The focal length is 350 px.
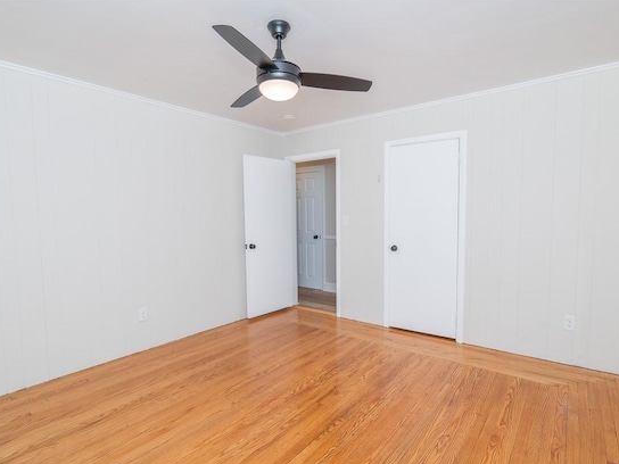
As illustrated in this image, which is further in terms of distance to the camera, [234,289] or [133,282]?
[234,289]

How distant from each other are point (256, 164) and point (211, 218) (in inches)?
35.6

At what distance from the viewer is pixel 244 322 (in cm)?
422

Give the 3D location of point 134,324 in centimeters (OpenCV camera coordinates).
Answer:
(-165, 88, 333)

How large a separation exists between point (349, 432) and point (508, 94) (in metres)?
3.02

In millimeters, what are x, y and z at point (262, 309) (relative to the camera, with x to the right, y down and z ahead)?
(-599, 992, 4448)

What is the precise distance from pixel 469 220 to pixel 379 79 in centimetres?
157

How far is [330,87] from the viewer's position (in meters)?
2.25

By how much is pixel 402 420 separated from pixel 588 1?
2595 mm

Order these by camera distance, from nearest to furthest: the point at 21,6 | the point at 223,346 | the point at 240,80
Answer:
the point at 21,6
the point at 240,80
the point at 223,346

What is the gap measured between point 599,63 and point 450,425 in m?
2.83

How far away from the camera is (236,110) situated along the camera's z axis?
379 cm

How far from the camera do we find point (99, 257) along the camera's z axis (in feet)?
10.1

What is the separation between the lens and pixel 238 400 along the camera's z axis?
246 cm

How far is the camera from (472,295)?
132 inches

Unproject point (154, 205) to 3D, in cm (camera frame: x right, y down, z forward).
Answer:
(-153, -26, 347)

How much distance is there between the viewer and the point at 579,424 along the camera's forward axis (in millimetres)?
2103

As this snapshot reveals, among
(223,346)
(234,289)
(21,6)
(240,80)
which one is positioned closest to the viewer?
(21,6)

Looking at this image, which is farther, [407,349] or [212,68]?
[407,349]

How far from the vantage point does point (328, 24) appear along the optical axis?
6.75ft

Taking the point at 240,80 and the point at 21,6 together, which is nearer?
the point at 21,6

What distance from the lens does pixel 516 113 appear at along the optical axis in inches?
120

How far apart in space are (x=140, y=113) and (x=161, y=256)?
1.39 metres
